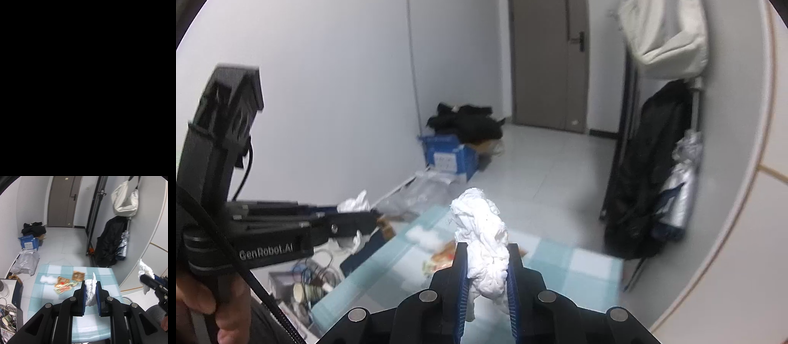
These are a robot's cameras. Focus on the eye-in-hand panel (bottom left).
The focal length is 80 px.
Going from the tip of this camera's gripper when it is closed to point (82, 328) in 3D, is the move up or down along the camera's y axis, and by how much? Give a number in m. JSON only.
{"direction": "down", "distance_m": 0.217}

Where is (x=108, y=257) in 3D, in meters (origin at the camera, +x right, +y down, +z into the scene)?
(0.188, -0.020, 0.584)

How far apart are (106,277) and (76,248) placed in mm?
1085

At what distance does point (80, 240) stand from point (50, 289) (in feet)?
4.854

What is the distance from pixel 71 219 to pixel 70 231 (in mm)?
484

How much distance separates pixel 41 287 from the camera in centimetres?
32.6

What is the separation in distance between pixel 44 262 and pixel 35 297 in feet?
2.783

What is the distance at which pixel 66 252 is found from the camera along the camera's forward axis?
1298 millimetres

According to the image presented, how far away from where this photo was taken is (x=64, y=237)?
173.9 centimetres

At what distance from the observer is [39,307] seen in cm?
24.9

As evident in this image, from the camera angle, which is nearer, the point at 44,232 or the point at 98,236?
the point at 98,236

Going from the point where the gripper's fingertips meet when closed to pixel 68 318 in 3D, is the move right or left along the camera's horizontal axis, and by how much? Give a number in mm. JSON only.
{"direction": "left", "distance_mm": 24}

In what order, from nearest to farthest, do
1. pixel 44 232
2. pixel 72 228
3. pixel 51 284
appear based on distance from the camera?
pixel 51 284 < pixel 44 232 < pixel 72 228

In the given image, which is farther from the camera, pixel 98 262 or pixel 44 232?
pixel 44 232

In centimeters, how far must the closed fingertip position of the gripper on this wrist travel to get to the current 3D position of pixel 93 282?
1.9

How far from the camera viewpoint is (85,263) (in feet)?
3.804

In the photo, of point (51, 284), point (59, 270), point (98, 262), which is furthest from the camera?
point (98, 262)

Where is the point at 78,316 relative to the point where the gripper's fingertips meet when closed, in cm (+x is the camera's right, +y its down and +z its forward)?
(-3.8, 18.2, 12.7)

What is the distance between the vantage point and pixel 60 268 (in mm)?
439

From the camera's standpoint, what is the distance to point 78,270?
1.458 ft

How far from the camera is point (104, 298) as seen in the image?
0.251ft

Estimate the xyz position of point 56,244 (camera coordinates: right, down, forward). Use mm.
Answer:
(-532, -305, 1456)

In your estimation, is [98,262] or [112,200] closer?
[112,200]

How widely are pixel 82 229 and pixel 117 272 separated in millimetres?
1965

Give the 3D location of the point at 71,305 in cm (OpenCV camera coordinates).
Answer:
(-1.3, 4.7, 7.1)

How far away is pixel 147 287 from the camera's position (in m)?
0.103

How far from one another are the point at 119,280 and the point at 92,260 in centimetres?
62.6
